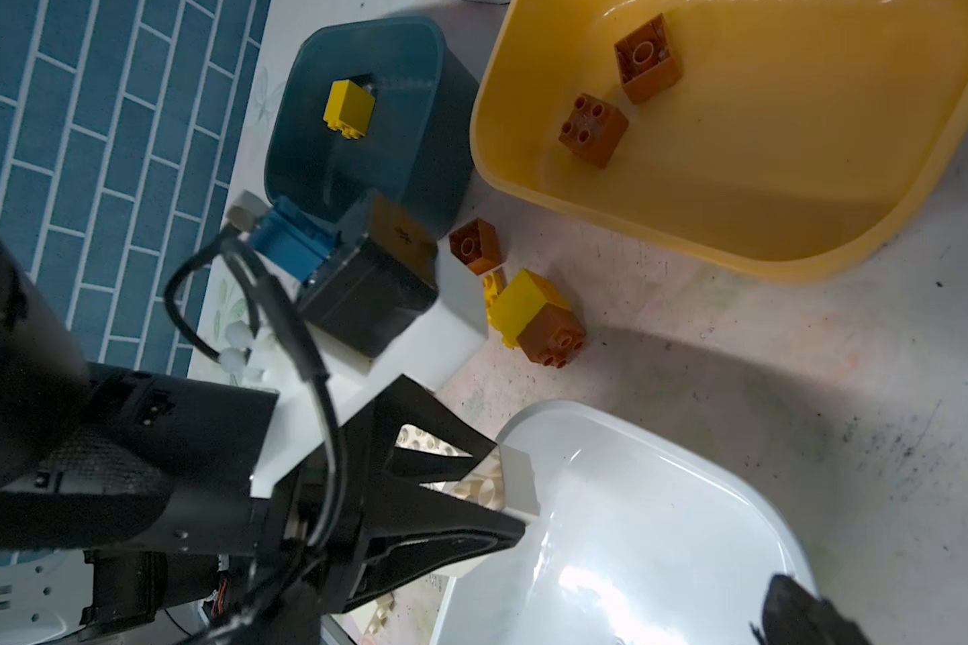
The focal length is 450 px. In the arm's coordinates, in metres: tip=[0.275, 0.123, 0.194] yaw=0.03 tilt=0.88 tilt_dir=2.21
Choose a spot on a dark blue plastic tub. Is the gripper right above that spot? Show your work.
Dark blue plastic tub: at (425, 142)
Where the gripper would land: (722, 510)
Offset right in the image ≈ -0.164 m
Offset up in the image ≈ 0.231 m
Image right, in the arm's axes = (cos(yaw), sin(yaw)) = (cos(0.03), sin(0.03)) = (1.000, 0.030)
Image up, in the arm's axes = (-sin(yaw), cos(yaw)) = (-0.030, 1.000)
Move = offset right × image right + offset up × image up = -0.164 × (1.000, 0.030) + 0.231 × (-0.030, 1.000) = (-0.171, 0.226) m
New position = tip + move = (0.275, 0.123) + (-0.171, 0.226) = (0.104, 0.349) m
Length of the move = √((-0.171)² + 0.226²) = 0.283 m
Lined up (within 0.02 m)? 0.283 ≥ 0.02, so no
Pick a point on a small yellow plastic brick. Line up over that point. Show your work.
Small yellow plastic brick: at (528, 293)
Where the gripper would land: (722, 510)
Offset right in the image ≈ -0.100 m
Offset up in the image ≈ 0.122 m
Image right, in the arm's axes = (cos(yaw), sin(yaw)) = (cos(0.03), sin(0.03)) = (1.000, 0.030)
Image up, in the arm's axes = (-sin(yaw), cos(yaw)) = (-0.030, 1.000)
Move = offset right × image right + offset up × image up = -0.100 × (1.000, 0.030) + 0.122 × (-0.030, 1.000) = (-0.104, 0.119) m
New position = tip + move = (0.275, 0.123) + (-0.104, 0.119) = (0.171, 0.242) m
Length of the move = √((-0.104)² + 0.119²) = 0.158 m
Lined up to begin with (within 0.02 m)? 0.158 ≥ 0.02, so no
